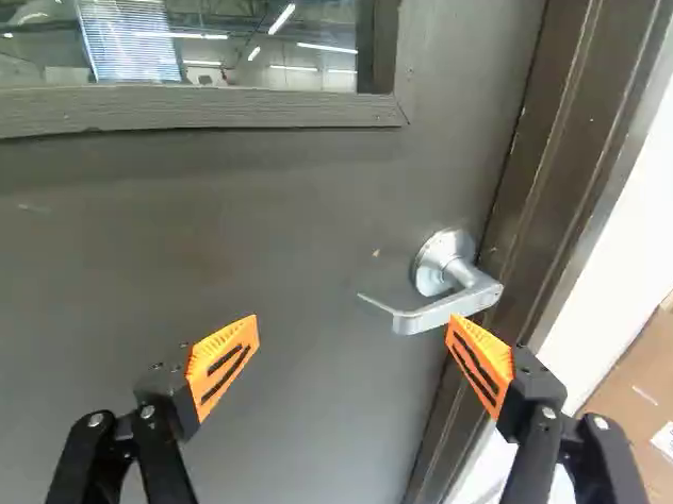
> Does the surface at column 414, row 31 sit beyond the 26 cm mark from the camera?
No
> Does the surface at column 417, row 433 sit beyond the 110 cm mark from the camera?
No
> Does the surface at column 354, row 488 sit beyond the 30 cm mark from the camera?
Yes
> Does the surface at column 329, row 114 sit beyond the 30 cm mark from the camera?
No
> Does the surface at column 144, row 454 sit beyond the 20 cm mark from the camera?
No
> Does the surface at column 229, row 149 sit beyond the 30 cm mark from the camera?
No
